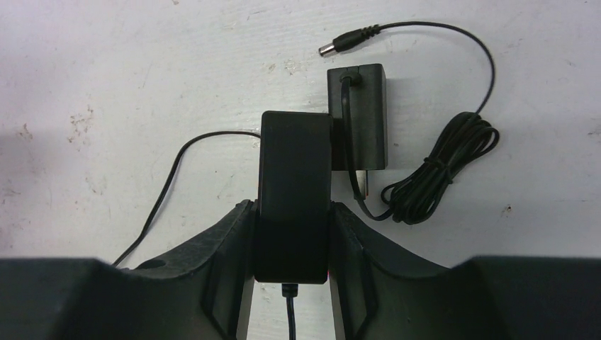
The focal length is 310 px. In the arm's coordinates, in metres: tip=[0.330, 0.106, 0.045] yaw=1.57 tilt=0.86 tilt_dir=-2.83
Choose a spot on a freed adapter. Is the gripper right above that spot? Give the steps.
Freed adapter: pixel (293, 163)
Going straight down, the gripper lands at: (292, 207)
Error right in the image ≈ 0.008 m
Error up in the image ≈ 0.022 m
Image right, in the arm's axes = (cos(yaw), sin(yaw)) = (cos(1.57), sin(1.57)) = (0.001, 1.000)
Image up, in the arm's axes = (-sin(yaw), cos(yaw)) = (-1.000, 0.001)
Move = error right · image right + error up · image up = 0.008 · (0.001, 1.000) + 0.022 · (-1.000, 0.001) = (-0.022, 0.008) m
Goal = tip + move = (0.330, 0.106) + (-0.022, 0.008) = (0.308, 0.114) m
Length of the move = √((-0.022)² + 0.008²) = 0.023 m
Lined up (within 0.02 m)? 0.023 ≥ 0.02, so no
